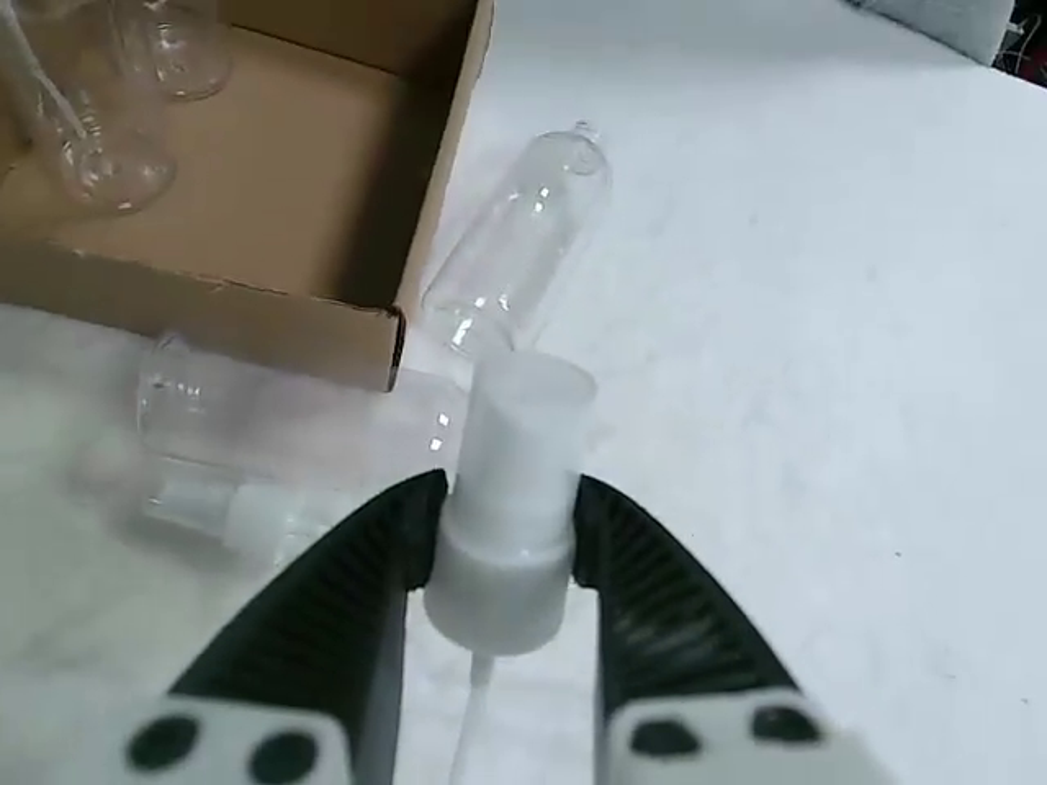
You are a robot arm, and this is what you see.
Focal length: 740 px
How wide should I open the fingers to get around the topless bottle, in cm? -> About 3.9 cm.
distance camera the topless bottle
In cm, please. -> About 29.2 cm.
